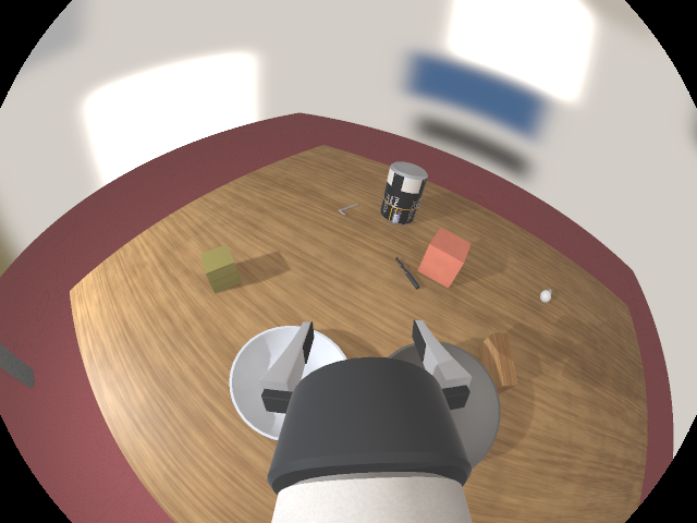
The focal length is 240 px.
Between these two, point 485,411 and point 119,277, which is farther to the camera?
point 119,277

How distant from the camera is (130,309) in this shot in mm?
250

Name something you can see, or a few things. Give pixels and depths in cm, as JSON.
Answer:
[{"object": "can", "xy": [403, 192], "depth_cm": 41.0}, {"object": "block", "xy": [499, 361], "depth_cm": 23.0}, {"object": "cube", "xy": [220, 268], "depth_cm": 28.2}, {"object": "bulb", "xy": [546, 295], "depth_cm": 34.3}]

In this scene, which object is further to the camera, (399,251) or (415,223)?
(415,223)

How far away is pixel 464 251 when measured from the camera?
337 mm

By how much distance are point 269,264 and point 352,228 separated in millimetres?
169

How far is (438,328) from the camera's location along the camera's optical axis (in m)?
0.30

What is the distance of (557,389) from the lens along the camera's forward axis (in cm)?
22.9

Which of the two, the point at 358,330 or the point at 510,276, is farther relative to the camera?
the point at 510,276

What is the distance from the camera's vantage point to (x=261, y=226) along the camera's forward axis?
41.6cm

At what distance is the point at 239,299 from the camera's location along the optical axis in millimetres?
301

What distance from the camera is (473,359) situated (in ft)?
0.75

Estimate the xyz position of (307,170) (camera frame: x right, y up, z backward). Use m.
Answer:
(-0.111, 0.246, -0.602)

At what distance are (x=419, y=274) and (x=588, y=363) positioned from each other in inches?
16.01

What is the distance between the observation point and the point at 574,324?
0.32 metres

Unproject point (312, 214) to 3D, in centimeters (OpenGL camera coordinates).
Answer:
(-7.2, 9.4, -45.8)

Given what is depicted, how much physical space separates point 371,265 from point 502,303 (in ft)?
0.79

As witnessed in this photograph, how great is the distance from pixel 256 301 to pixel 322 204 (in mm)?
263
